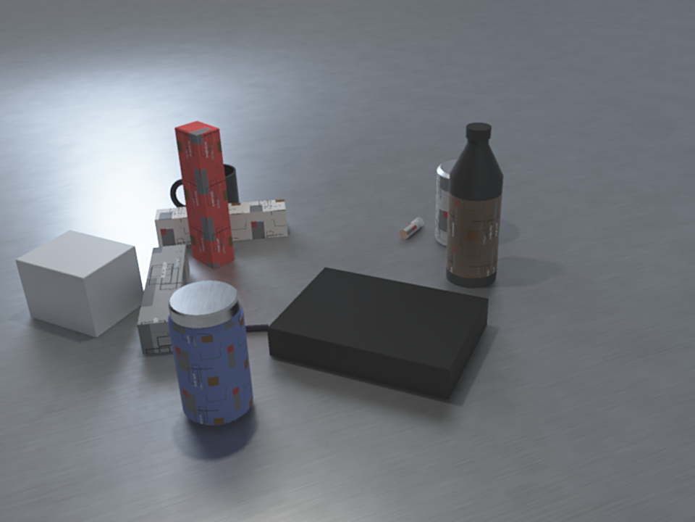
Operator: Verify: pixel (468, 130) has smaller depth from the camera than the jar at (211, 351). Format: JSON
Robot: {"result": false}
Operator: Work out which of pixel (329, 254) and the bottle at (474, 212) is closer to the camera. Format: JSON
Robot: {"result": "bottle at (474, 212)"}
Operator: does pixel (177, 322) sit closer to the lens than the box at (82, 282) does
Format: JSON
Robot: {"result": true}
